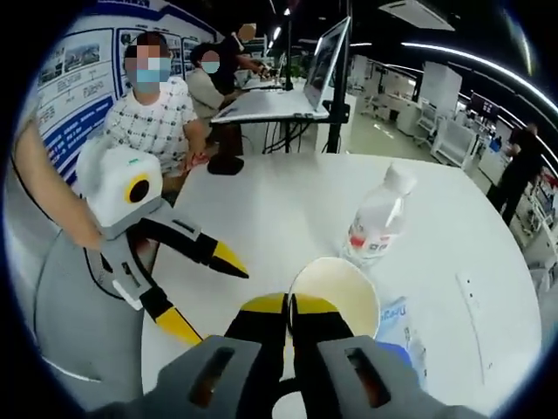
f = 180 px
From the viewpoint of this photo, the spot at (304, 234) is 315mm away.
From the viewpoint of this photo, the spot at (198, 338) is 107mm away.
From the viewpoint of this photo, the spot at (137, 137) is 426mm away.
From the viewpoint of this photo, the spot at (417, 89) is 3046mm away.
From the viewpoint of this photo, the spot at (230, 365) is 43mm away.
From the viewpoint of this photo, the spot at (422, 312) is 203mm away.
